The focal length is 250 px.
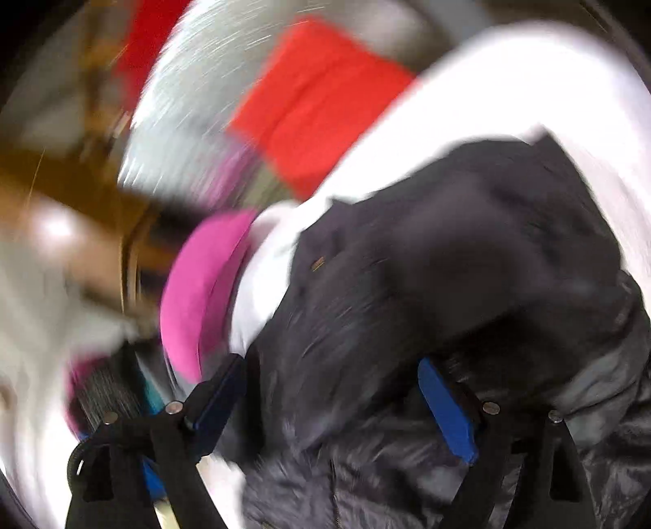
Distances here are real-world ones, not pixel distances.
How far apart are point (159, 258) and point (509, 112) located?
970 mm

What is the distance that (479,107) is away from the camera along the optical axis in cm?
17.3

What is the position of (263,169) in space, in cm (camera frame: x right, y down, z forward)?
(-21.4, -38.7, 74.5)

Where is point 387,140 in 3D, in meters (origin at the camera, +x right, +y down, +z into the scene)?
(0.079, -0.197, 0.290)

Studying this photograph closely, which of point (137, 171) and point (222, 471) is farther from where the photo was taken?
point (137, 171)

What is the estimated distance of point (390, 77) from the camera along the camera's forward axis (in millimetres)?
355

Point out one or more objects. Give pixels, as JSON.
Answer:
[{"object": "dark sleeve fabric", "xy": [448, 261]}]

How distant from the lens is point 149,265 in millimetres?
724

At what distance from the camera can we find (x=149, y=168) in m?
0.625

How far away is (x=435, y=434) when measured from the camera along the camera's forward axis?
0.392 feet

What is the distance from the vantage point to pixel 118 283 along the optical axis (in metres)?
0.740

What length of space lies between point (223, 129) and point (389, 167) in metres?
0.616

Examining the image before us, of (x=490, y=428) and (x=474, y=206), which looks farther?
(x=474, y=206)

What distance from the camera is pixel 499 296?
0.362 ft

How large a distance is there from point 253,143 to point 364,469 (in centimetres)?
68.4

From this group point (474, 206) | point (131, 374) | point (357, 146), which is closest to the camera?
point (474, 206)

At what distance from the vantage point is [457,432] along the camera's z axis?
0.064m

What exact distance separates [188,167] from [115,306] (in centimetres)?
72.2
